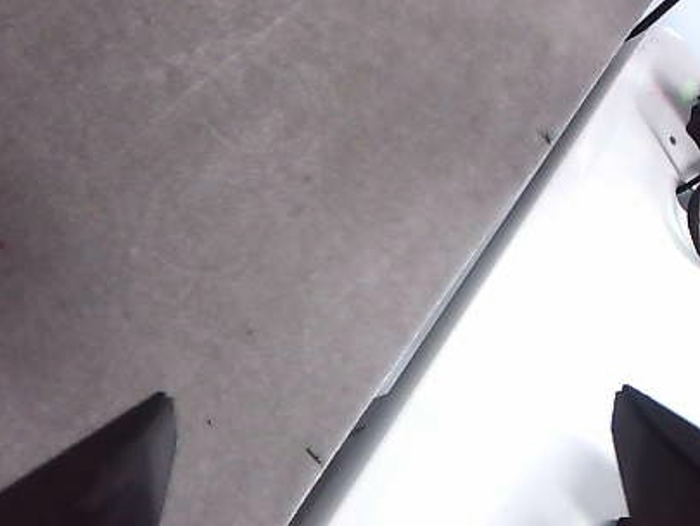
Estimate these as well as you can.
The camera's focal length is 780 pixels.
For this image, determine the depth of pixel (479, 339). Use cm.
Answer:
roughly 37 centimetres
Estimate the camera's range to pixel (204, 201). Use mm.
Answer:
roughly 320 millimetres
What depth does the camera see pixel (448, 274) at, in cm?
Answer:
roughly 37 centimetres
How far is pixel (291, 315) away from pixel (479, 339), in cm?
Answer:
roughly 10 centimetres
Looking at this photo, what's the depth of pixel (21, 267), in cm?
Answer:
roughly 28 centimetres
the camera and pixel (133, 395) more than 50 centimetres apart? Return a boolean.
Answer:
false
